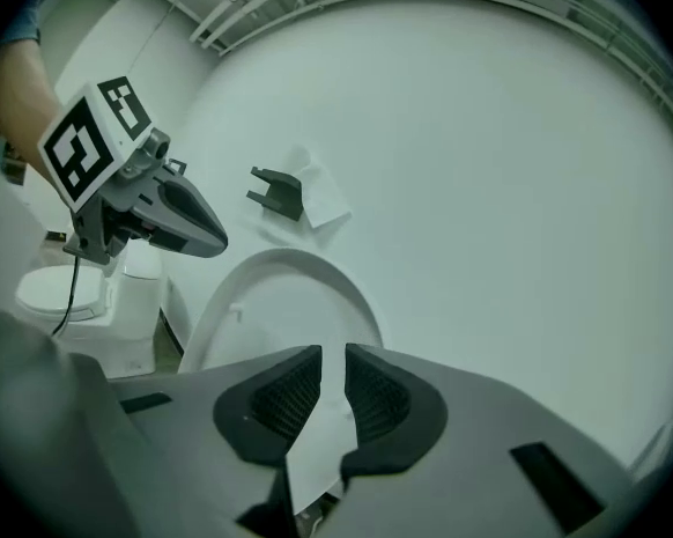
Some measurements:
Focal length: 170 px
Prompt: camera to the point at [418, 353] distance pls
Answer in centimeters. Reply in plain English.
Response: Judging by eye, the point at [418, 353] is 34.2 cm from the camera.

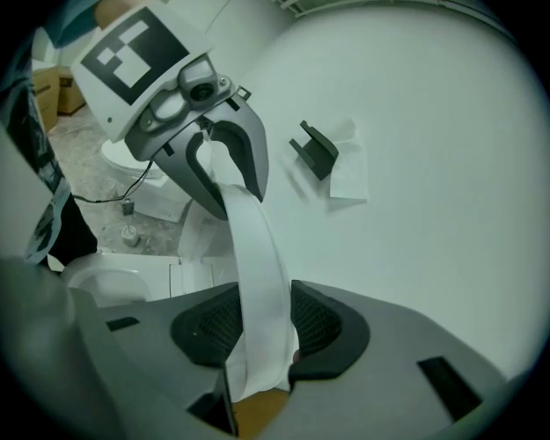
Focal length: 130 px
Prompt: camera to the point at [266, 123] distance pls
Answer in centimeters. Reply in plain English.
Response: Judging by eye, the point at [266, 123] is 65.9 cm from the camera.

